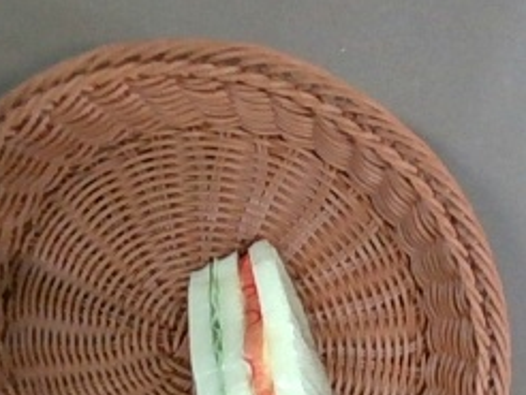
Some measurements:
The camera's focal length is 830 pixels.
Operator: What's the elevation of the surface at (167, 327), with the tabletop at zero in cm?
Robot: 1.8 centimeters
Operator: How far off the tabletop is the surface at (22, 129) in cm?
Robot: 5.2 centimeters
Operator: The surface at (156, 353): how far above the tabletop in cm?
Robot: 1.8 centimeters
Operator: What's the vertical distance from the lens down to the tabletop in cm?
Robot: 42.2 centimeters
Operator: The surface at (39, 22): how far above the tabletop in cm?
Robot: 0.0 centimeters
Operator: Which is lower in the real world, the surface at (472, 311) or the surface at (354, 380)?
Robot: The surface at (354, 380)
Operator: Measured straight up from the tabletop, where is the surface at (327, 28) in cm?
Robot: 0.0 centimeters
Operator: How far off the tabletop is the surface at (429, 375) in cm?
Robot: 1.9 centimeters
